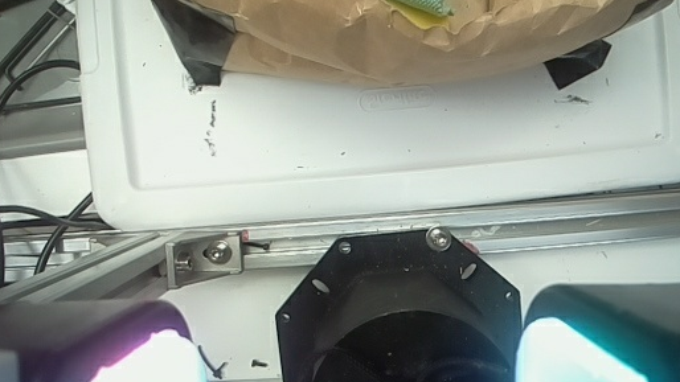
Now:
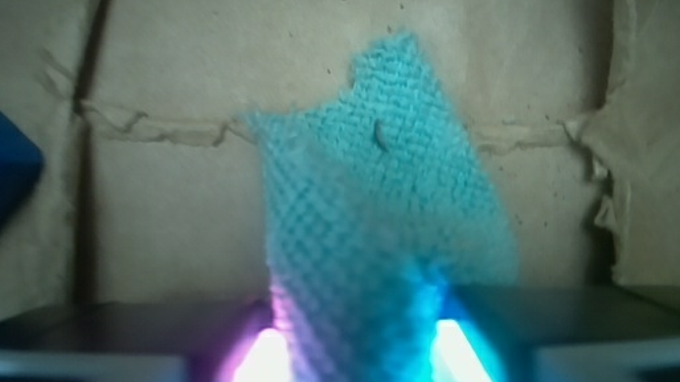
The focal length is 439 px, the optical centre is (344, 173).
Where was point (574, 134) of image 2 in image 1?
out of view
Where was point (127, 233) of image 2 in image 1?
out of view
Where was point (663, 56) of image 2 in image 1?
out of view
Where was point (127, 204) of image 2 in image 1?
out of view
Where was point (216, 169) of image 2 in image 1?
out of view
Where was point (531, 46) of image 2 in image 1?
out of view
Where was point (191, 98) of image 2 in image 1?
out of view
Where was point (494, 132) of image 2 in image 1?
out of view
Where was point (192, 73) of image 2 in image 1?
out of view
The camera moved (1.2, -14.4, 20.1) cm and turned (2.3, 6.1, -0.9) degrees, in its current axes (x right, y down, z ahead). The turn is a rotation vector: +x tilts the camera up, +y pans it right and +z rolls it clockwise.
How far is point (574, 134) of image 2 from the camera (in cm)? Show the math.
Match in image 1: out of view, so can't triangulate
Estimated depth ≈ 8.9 cm
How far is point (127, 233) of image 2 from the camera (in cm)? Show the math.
Match in image 1: out of view, so can't triangulate
Estimated depth ≈ 8.2 cm
